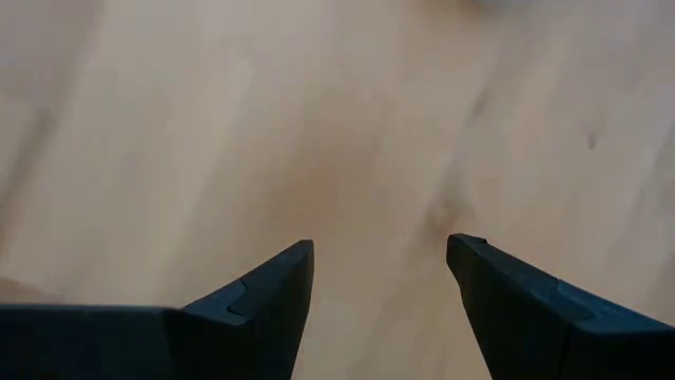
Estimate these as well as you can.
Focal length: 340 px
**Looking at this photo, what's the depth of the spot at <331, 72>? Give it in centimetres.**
22.0 cm

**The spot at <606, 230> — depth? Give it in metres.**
0.250 m

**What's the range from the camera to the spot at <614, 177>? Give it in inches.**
9.7 in

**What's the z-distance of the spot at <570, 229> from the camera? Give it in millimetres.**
247 mm

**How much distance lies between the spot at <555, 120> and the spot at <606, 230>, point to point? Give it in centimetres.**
9.2 cm

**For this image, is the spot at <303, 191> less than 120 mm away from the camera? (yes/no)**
no

